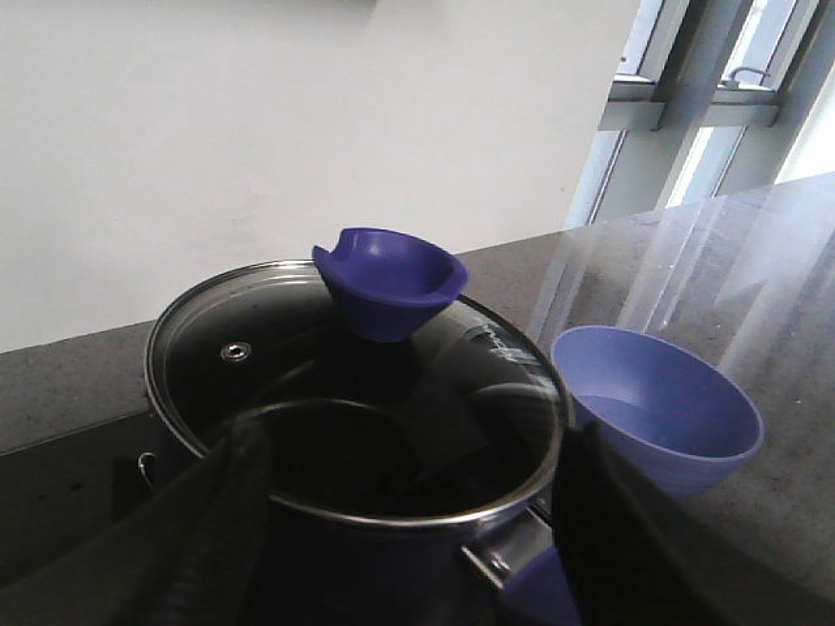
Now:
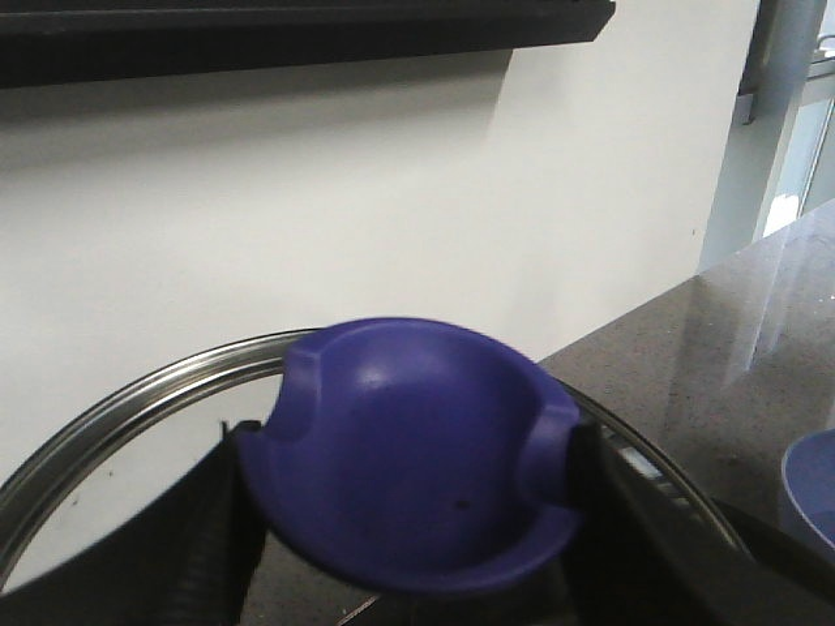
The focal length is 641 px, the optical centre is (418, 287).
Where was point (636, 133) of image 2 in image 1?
[513, 75]
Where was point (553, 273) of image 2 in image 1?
[420, 185]
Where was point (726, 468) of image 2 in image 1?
hidden
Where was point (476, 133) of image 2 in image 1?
[355, 24]
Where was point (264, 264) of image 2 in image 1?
[127, 82]
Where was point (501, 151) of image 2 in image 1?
[378, 50]
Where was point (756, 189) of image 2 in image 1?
[652, 193]
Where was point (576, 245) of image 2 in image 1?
[445, 166]
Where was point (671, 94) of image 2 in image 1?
[551, 48]
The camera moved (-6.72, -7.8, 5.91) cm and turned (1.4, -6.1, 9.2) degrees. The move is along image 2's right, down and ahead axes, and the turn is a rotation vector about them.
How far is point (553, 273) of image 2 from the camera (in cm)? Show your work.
Match in image 1: (420, 185)
Lens distortion: small
With the camera's turn undone = (420, 185) rotated by (-1.4, 6.1, -9.2) degrees = (473, 196)
Shift in x = 473 - 553 = -80 px
Pixels from centre = 473 - 418 = 55 px
Depth = (focal length * move right - pixels from centre * move ahead) / shift = (641 * (-6.72) - 55 * 5.91) / (-80) = (-4307.52 - 325.05) / (-80) = -4632.57 / (-80) = 57.9 cm
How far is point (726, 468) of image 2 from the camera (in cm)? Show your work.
Match in image 1: hidden, so can't triangulate
Estimated depth: about 48.7 cm
